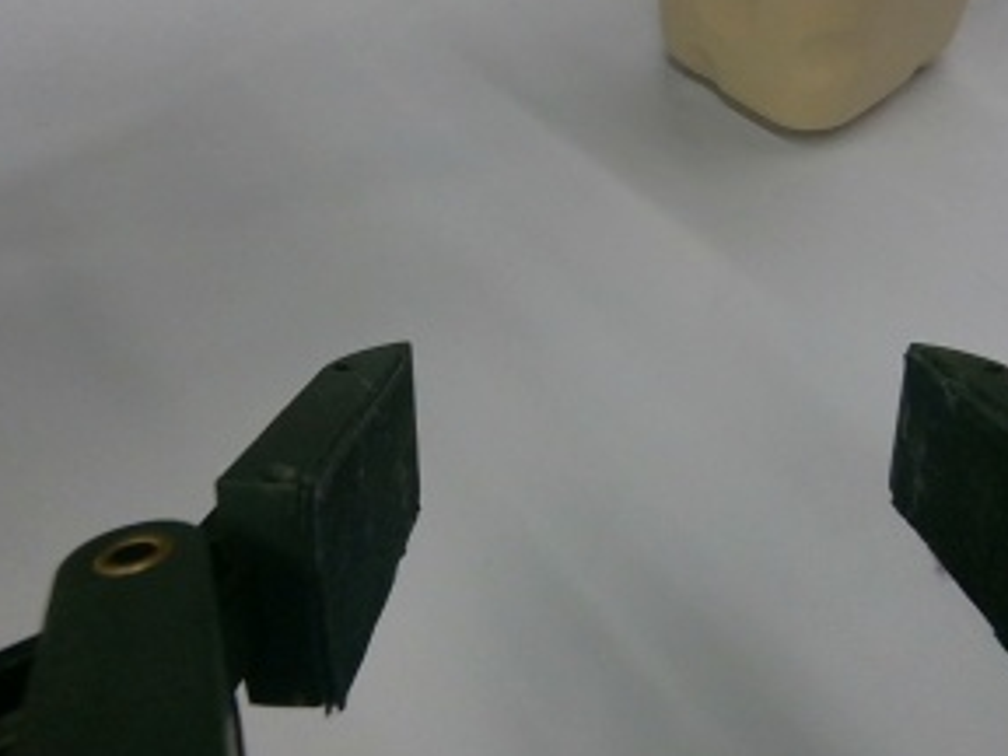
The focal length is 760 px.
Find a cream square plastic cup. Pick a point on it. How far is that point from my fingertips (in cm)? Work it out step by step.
Where the fingertips would meet: pixel (650, 389), depth ≈ 11.2 cm
Cream square plastic cup: pixel (810, 12), depth ≈ 20.4 cm
Forward = object depth − fingertip depth = 20.4 − 11.2 = 9.2 cm
Right of the fingertips ≈ 5.0 cm
Down from the fingertips ≈ -9.6 cm
Straight-line distance = √(forward² + right² + down²) = √(9.2² + 5.0² + (-9.6)²) = 14.2 cm
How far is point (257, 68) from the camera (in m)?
0.300
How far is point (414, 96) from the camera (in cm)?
28.1
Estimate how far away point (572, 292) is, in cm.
22.4
